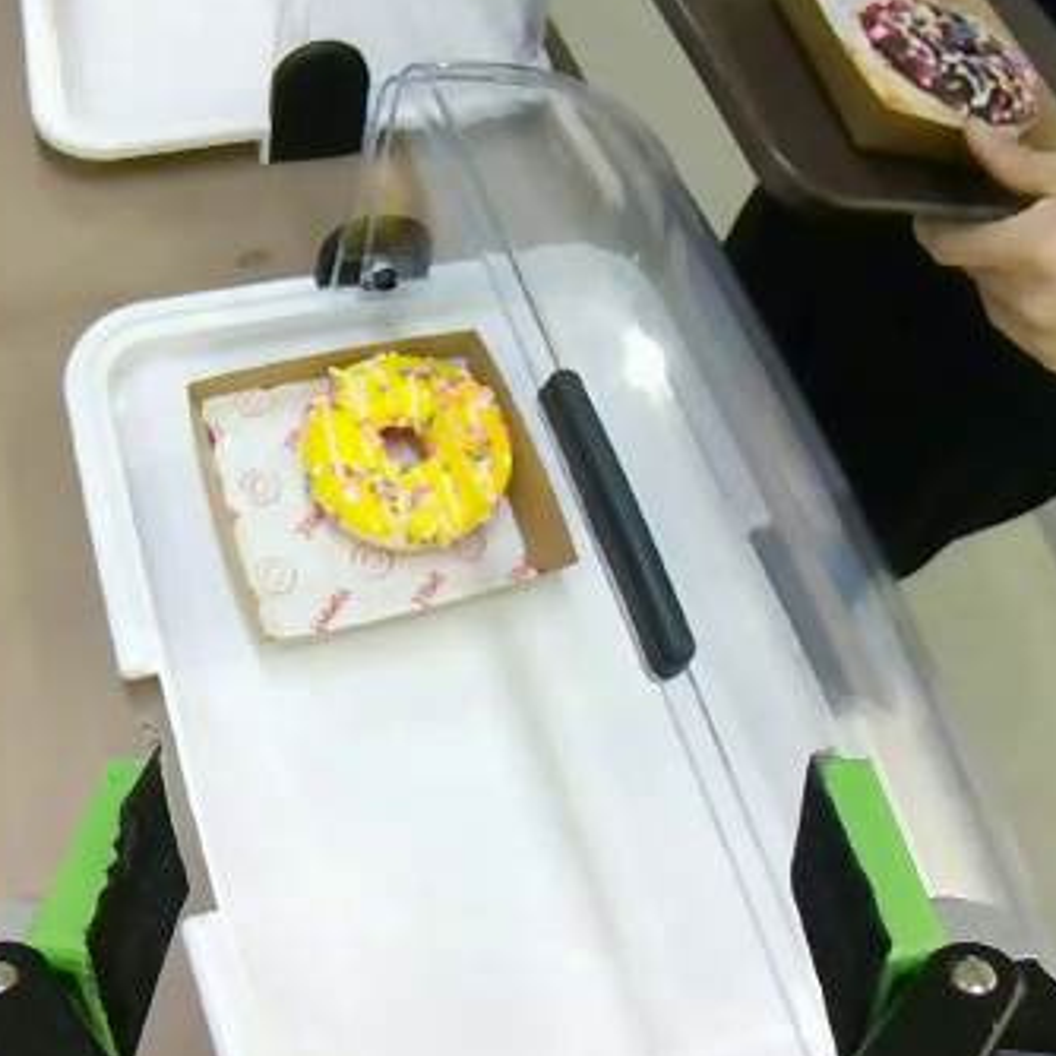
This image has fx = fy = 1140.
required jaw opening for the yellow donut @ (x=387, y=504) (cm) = 9
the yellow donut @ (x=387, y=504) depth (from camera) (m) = 0.49
